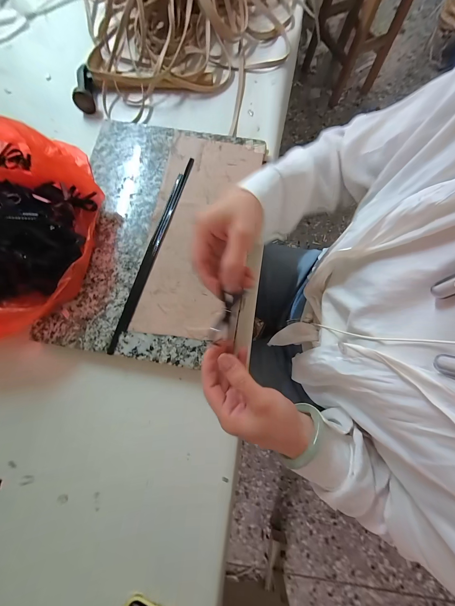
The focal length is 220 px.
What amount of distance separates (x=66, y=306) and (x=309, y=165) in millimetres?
370

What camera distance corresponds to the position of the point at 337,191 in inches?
11.68

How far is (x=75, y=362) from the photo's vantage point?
31.0 centimetres

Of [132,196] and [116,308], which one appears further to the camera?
[132,196]

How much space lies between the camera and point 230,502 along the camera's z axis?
271mm

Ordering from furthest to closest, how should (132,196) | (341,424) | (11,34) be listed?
(11,34) > (132,196) > (341,424)

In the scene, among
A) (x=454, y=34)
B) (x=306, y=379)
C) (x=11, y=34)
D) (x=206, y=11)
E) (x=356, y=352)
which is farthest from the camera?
(x=454, y=34)

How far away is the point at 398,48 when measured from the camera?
1.424 metres

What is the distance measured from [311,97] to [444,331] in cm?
181.0

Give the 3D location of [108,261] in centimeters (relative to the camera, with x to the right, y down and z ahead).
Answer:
(-17.4, -6.1, 31.9)

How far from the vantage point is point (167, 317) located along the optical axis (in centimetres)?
30.3

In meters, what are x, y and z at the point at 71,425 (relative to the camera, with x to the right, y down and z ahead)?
(-0.235, 0.185, 0.328)

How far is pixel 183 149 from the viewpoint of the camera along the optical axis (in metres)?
0.360

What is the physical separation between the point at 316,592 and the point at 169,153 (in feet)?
5.035

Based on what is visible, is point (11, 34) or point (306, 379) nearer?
point (306, 379)

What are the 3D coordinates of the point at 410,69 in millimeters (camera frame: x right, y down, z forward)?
(1164, -1485, 1387)

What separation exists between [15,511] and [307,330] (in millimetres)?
434

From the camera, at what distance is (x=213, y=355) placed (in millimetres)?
238

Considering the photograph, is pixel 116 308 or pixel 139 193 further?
pixel 139 193

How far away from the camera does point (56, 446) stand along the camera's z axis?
12.11 inches

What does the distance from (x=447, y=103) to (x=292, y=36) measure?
455mm

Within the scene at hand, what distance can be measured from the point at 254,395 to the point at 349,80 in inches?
78.32

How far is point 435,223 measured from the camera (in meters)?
0.175
